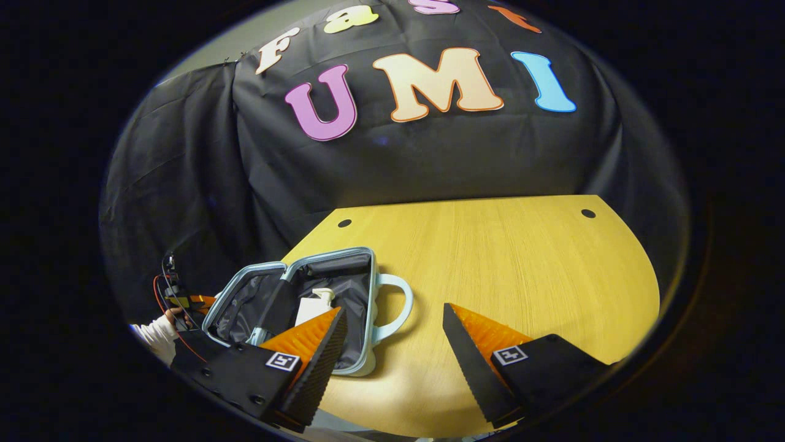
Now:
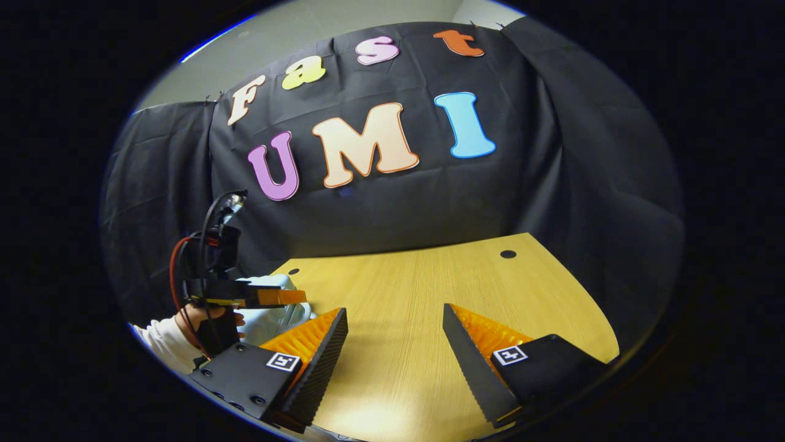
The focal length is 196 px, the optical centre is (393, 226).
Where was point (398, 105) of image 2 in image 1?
[474, 51]
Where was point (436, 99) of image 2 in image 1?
[513, 54]
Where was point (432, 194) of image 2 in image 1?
[515, 142]
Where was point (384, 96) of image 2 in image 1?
[455, 41]
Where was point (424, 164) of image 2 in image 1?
[508, 108]
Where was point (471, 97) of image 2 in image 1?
[545, 60]
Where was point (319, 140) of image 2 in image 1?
[382, 74]
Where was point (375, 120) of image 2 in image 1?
[450, 60]
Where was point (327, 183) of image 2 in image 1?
[396, 117]
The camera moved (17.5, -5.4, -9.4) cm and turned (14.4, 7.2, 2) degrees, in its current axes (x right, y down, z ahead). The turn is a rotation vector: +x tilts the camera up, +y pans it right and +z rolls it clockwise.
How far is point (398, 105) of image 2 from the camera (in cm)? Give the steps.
Same point in image 1: (474, 51)
Lens distortion: too large to triangulate
Estimated depth ≈ 60.2 cm
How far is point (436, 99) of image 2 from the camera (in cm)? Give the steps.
Same point in image 1: (513, 54)
Lens distortion: too large to triangulate
Estimated depth ≈ 56.9 cm
